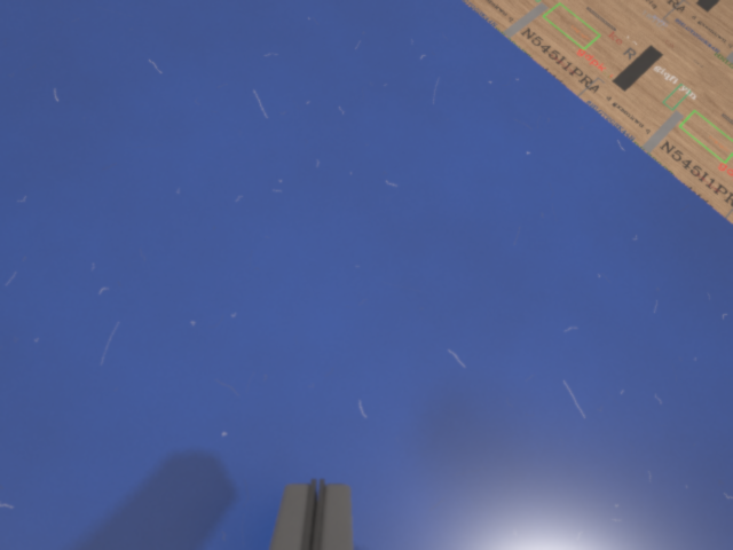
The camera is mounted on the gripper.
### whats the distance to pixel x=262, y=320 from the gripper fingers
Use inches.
3.1

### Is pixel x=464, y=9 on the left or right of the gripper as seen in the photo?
right

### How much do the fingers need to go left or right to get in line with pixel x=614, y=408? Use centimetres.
right 9.3

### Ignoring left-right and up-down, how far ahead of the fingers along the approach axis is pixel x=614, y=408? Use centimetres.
6.8

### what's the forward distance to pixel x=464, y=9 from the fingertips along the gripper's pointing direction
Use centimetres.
19.4

